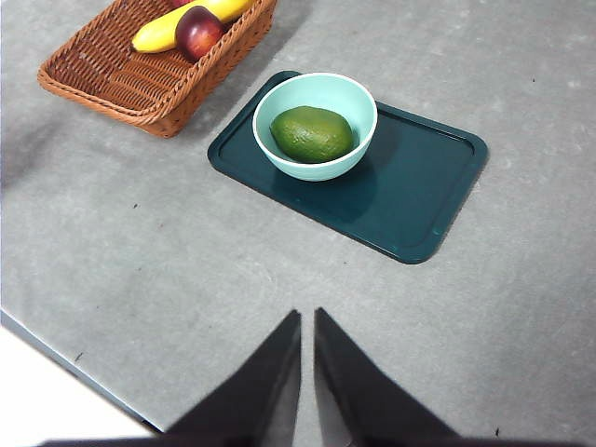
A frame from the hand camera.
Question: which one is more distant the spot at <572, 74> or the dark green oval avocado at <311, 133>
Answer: the spot at <572, 74>

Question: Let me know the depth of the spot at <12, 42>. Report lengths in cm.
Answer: approximately 63.6 cm

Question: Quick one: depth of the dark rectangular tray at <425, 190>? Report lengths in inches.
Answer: approximately 16.3 in

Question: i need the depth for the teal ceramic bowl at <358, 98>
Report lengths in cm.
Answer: approximately 41.9 cm

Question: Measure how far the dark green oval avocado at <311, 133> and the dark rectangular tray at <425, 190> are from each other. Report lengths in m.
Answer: approximately 0.125 m

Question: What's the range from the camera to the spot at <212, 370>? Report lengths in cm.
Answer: approximately 35.4 cm

